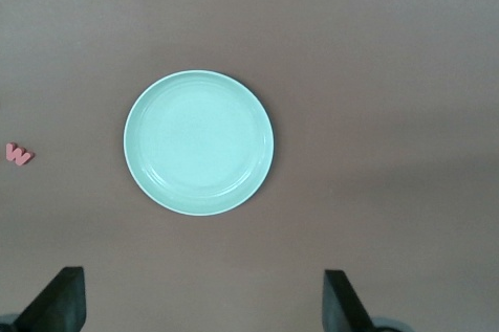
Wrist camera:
For a 0.4m opening, is the green plate narrow enough? (Y/N)
=> Y.
Depth estimate for the green plate, please. Give it in m.
=> 0.558m.
